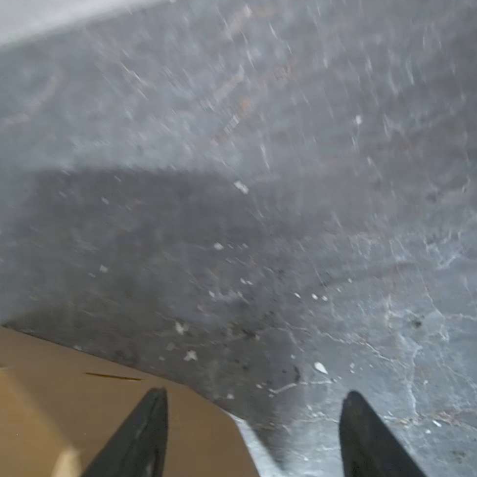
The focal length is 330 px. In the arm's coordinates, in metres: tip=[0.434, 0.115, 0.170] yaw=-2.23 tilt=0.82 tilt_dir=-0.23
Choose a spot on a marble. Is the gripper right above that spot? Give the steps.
Marble: pixel (389, 164)
Where the gripper would land: (339, 347)
Offset right in the image ~ 0.047 m
Offset up in the image ~ 0.121 m
Image right, in the arm's axes = (cos(yaw), sin(yaw)) = (cos(-2.23), sin(-2.23)) = (-0.612, -0.790)
Image up, in the arm's axes = (-sin(yaw), cos(yaw)) = (0.790, -0.612)
Move = offset right * image right + offset up * image up = 0.047 * (-0.612, -0.790) + 0.121 * (0.790, -0.612) = (0.067, -0.111) m
Target = tip + move = (0.434, 0.115) + (0.067, -0.111) = (0.501, 0.004) m
Distance to move = sqrt(0.067**2 + (-0.111)**2) = 0.130 m
Lined up (within 0.02 m)? 0.130 >= 0.02, so no
